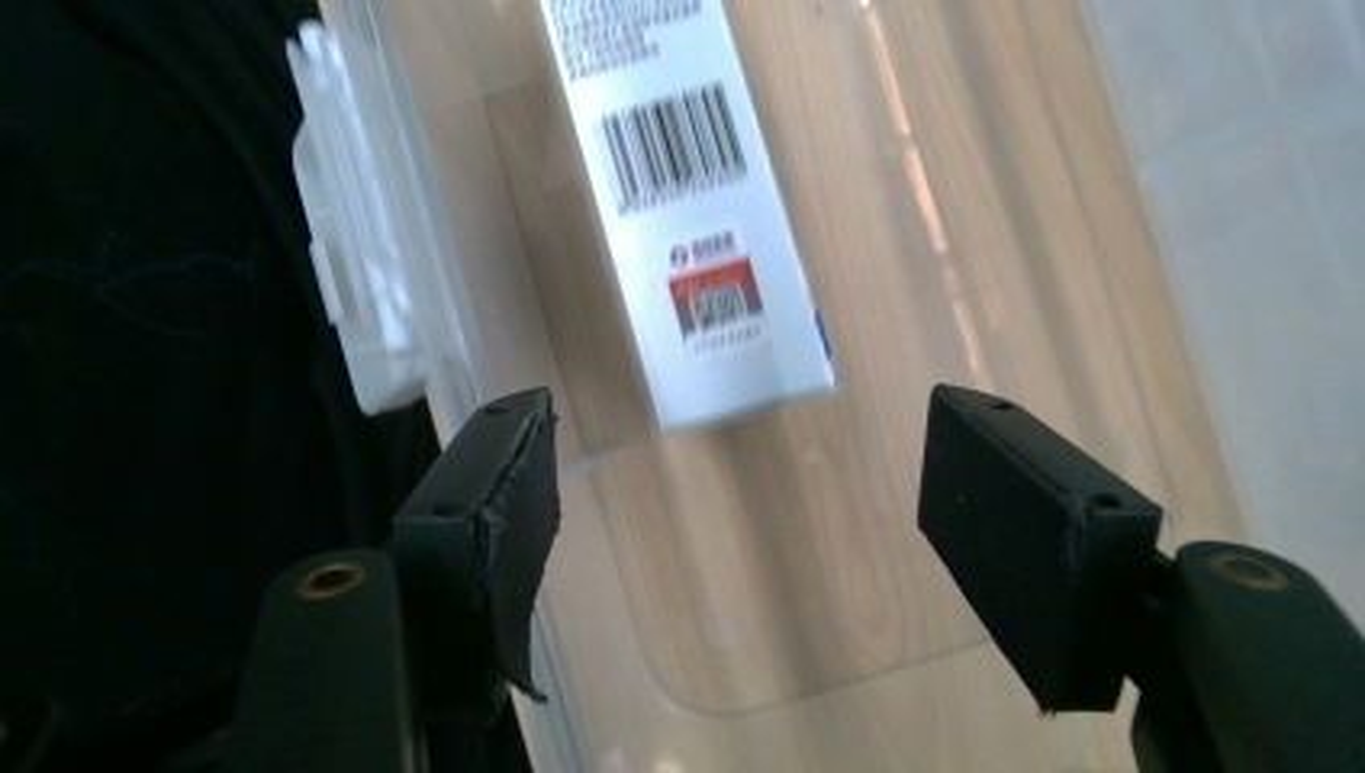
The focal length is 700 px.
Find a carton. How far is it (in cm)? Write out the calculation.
Position in the image: (693, 210)
Opposite edges: (603, 219), (771, 172)
Size in the image = sqrt((771 - 603)**2 + (219 - 172)**2) = 174 px
True size ~ 3.3 cm
Depth = focal length * true size / size in the image = 700 * 3.3 / 174 = 13.3 cm
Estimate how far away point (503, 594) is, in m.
0.073
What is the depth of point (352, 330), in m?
0.167
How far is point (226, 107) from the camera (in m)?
0.242
